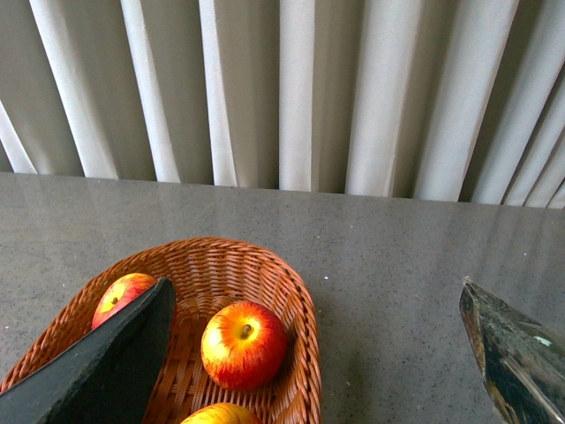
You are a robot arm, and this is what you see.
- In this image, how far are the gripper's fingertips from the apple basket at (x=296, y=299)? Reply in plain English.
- My estimate: 24.1 centimetres.
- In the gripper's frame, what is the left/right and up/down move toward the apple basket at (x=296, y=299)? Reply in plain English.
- It's 0.5 centimetres right and 16.7 centimetres down in the gripper's frame.
